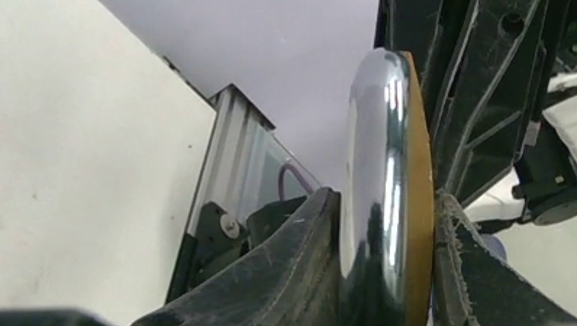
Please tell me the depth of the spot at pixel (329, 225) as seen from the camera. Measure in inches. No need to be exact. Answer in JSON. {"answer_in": 5}
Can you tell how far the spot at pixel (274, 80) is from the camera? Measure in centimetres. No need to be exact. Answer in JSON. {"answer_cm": 87}
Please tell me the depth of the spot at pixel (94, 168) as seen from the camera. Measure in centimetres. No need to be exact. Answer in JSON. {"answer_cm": 63}
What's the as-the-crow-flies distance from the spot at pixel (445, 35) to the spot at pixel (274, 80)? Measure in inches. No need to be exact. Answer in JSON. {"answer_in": 26}
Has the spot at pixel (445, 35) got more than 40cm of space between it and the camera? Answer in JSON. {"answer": false}
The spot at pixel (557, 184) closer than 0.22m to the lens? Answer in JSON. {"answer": false}
